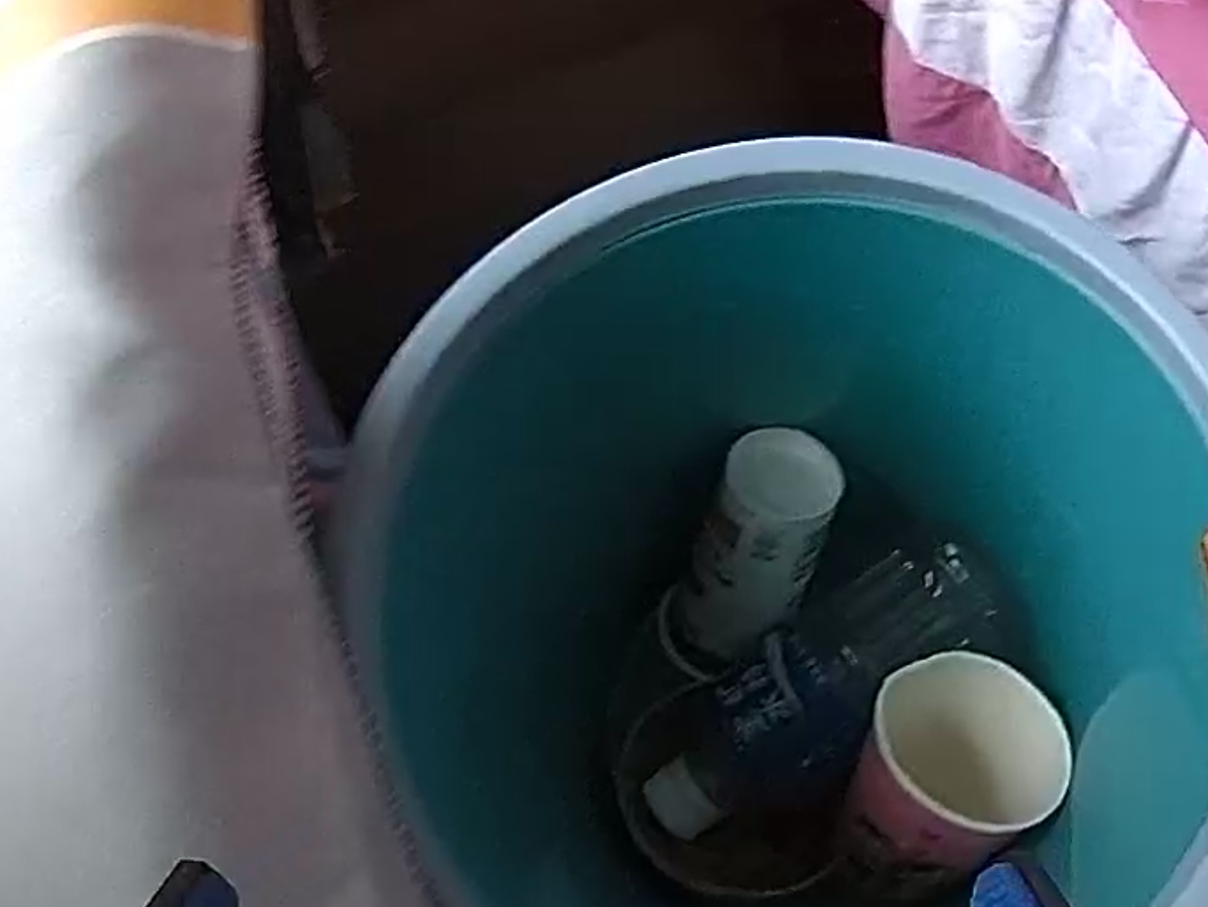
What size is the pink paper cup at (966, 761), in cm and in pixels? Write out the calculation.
True size ~ 8.8 cm
Endpoints: (927, 894), (997, 660)
Apparent size = sqrt((997 - 927)**2 + (894 - 660)**2) = 244 px
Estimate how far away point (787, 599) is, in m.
0.42
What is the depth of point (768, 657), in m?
0.41
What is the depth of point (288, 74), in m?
0.54
